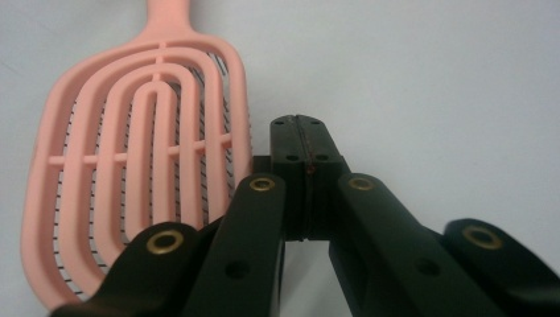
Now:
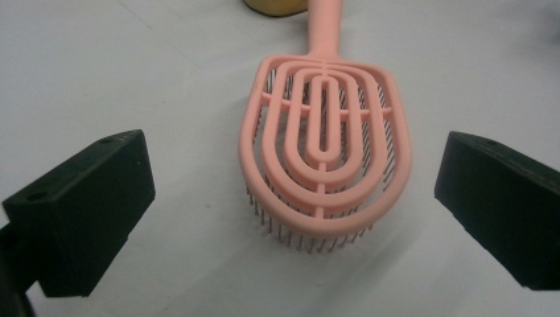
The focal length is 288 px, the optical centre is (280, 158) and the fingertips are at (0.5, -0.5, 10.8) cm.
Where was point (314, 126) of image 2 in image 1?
[131, 188]
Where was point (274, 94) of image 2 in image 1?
[69, 152]
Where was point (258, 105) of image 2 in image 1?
[43, 182]
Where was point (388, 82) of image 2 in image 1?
[232, 76]
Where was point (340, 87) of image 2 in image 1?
[175, 100]
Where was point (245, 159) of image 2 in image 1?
[33, 283]
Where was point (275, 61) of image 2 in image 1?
[77, 78]
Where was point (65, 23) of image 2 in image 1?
out of view
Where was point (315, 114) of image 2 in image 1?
[131, 166]
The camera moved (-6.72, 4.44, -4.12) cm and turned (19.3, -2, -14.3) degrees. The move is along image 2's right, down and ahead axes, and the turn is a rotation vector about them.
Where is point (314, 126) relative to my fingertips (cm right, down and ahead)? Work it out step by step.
In image 1: (131, 188)
Lens distortion: small
Without the rotation = (131, 188) rotated by (-19.3, 2, 14.3) degrees = (118, 250)
Disparity in x = 118 − 314 = -196 px
Pixels from centre = 118 − 280 = -162 px
Depth = (focal length × move right − pixels from centre × move ahead) ÷ disparity = (288 × (-6.72) − (-162) × (-4.12)) ÷ (-196) = (-1935.36 − 667.44) ÷ (-196) = -2602.8 ÷ (-196) = 13.3 cm
Right of the camera = (x − centre x) × depth ÷ focal length = (314 − 280) × 13.3 ÷ 288 = 1.6 cm
Down from the camera = (y − centre y) × depth ÷ focal length = (126 − 158) × 13.3 ÷ 288 = -1.5 cm
From the fingertips = (right, down, depth) − fingertips = (1.6, -1.5, 13.3) − (0.5, -0.5, 10.8) = (1.1, -1.0, 2.5) cm
Would the fingertips close on that exact spot? no
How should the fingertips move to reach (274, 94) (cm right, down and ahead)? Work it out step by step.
In image 1: (69, 152)
Lens distortion: small
Without the rotation = (69, 152) rotated by (-19.3, 2, 14.3) degrees = (76, 198)
Disparity in x = 76 − 274 = -198 px
Pixels from centre = 76 − 280 = -204 px
Depth = (focal length × move right − pixels from centre × move ahead) ÷ disparity = (288 × (-6.72) − (-204) × (-4.12)) ÷ (-198) = (-1935.36 − 840.48) ÷ (-198) = -2775.84 ÷ (-198) = 14.0 cm
Right of the camera = (x − centre x) × depth ÷ focal length = (274 − 280) × 14.0 ÷ 288 = -0.3 cm
Down from the camera = (y − centre y) × depth ÷ focal length = (94 − 158) × 14.0 ÷ 288 = -3.1 cm
From the fingertips = (right, down, depth) − fingertips = (-0.3, -3.1, 14.0) − (0.5, -0.5, 10.8) = (-0.8, -2.6, 3.2) cm
Would the fingertips close on that exact spot? no
